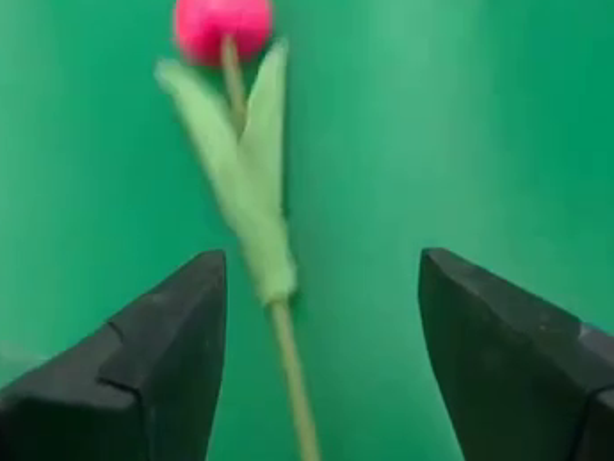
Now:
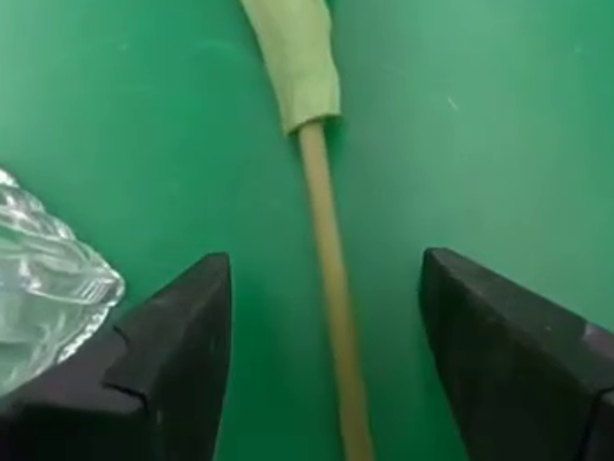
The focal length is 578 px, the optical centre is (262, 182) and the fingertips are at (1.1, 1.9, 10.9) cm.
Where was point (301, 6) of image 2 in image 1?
[269, 225]
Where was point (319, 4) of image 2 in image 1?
[280, 221]
